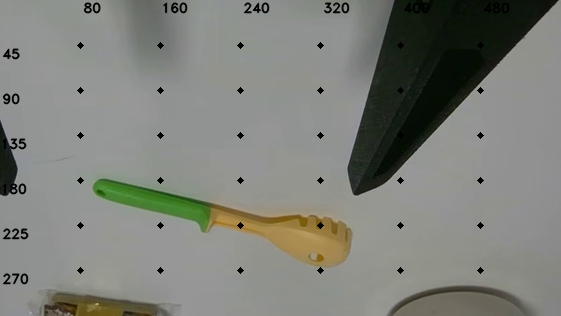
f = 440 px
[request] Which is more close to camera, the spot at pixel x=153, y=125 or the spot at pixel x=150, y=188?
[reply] The spot at pixel x=153, y=125
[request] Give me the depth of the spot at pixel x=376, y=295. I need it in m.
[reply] 0.370 m
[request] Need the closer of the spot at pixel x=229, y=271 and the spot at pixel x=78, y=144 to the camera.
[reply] The spot at pixel x=78, y=144
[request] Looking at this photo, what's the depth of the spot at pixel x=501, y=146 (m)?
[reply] 0.243 m
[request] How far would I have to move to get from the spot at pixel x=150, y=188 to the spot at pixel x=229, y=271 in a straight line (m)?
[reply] 0.113 m
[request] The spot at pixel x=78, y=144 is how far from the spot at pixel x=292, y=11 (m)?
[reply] 0.146 m
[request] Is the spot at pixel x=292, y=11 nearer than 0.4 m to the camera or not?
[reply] Yes
